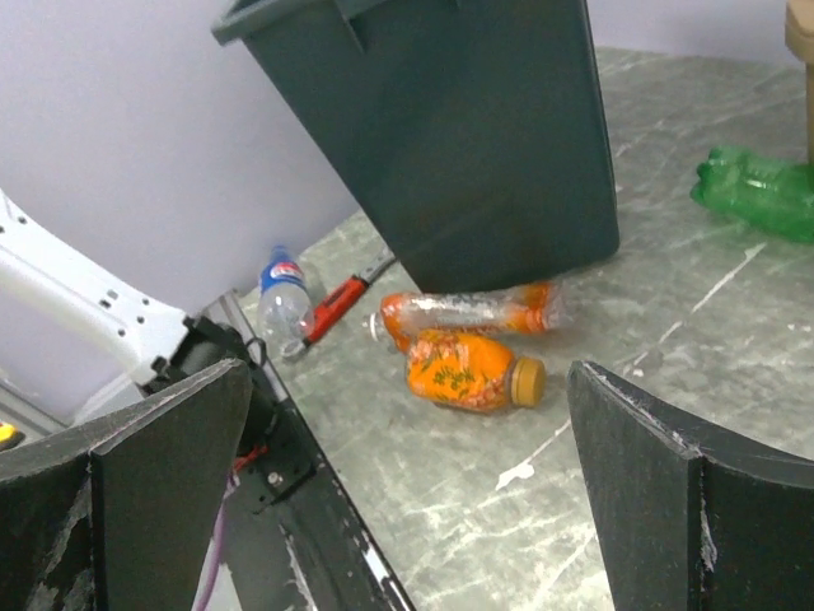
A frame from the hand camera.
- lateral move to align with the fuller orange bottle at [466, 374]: Right 1.4 in
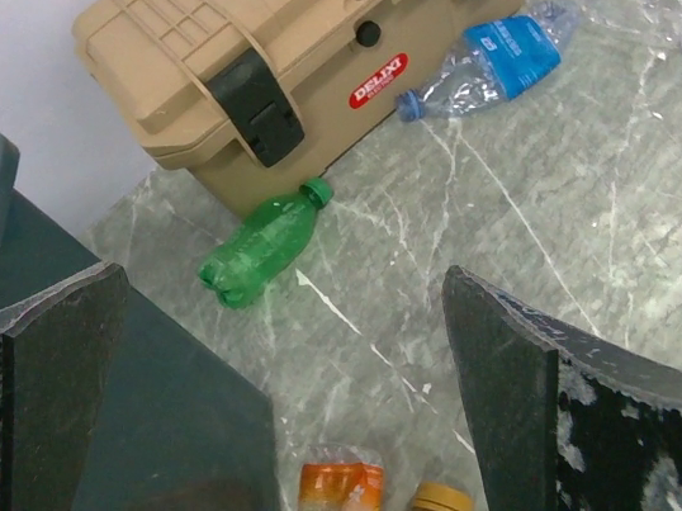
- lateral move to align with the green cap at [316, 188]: Right 0.6 in
